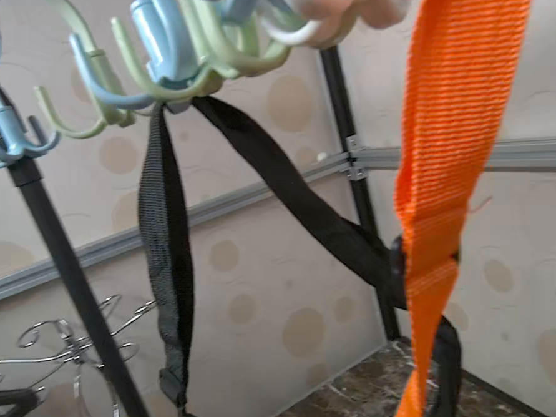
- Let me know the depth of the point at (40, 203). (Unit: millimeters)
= 455
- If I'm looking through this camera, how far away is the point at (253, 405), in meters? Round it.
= 0.89
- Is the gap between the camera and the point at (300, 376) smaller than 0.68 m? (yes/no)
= no
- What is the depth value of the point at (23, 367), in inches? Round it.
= 28
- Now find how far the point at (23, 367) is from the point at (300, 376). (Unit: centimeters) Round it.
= 52
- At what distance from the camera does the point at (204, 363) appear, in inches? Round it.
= 33
